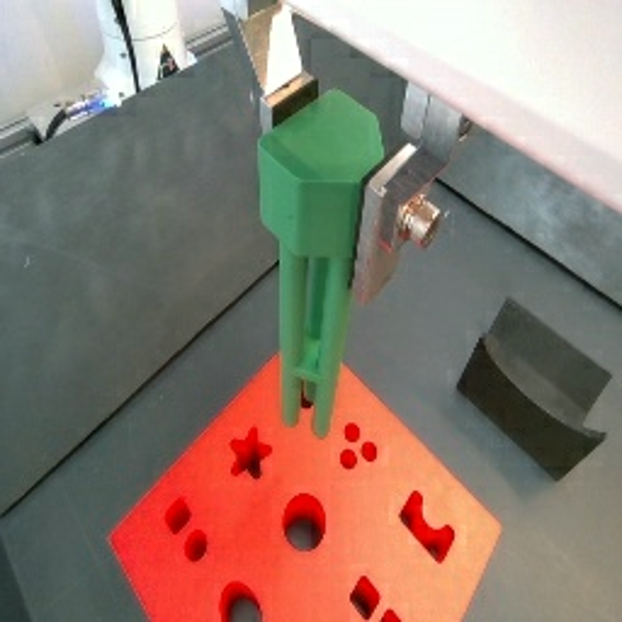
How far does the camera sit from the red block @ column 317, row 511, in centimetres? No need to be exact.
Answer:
33
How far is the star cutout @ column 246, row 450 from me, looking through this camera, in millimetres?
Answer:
356
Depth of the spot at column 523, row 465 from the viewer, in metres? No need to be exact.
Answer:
0.39
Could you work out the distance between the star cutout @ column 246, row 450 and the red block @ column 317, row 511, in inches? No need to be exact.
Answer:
3
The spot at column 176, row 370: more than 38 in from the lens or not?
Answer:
no
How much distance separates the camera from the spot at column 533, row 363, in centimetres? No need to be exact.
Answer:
43
